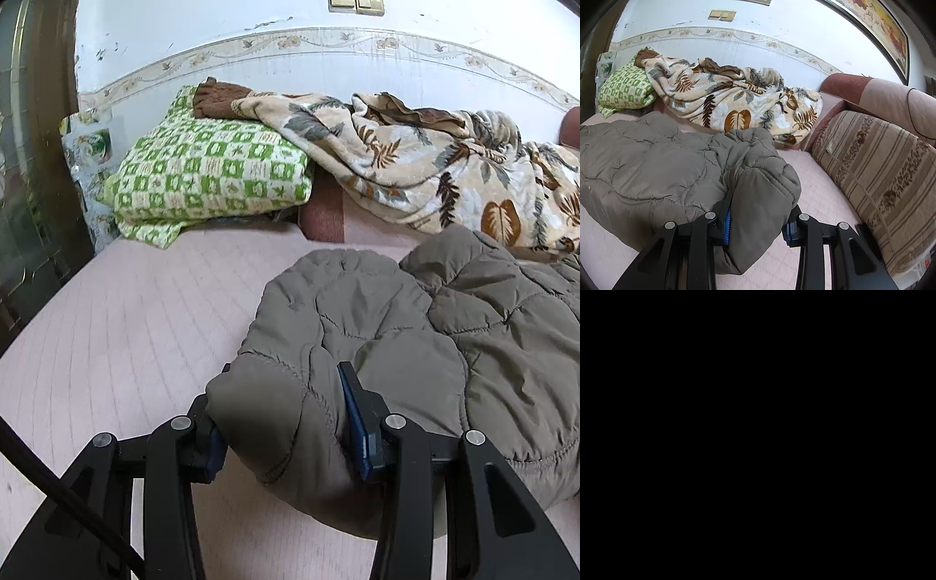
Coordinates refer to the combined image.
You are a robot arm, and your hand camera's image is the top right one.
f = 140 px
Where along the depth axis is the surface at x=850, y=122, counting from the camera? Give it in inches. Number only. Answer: 19.7
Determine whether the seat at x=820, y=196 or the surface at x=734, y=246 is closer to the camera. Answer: surface at x=734, y=246
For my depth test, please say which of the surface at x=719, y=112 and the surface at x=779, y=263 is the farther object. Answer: surface at x=719, y=112
